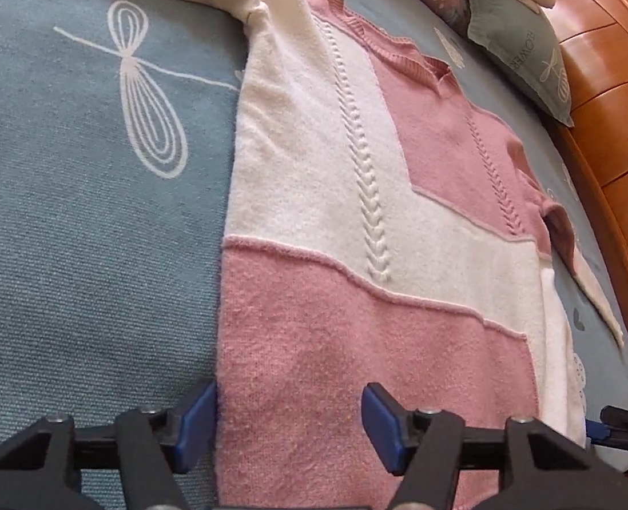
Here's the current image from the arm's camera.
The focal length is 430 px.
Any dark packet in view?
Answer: no
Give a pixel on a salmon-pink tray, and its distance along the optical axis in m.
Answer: I can't spot any salmon-pink tray.
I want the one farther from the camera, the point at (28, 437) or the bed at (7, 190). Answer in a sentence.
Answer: Comparing the point at (28, 437) with the bed at (7, 190), the object at greater depth is the bed at (7, 190).
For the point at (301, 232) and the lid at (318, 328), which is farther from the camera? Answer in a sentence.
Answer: The camera can't see the lid from here.
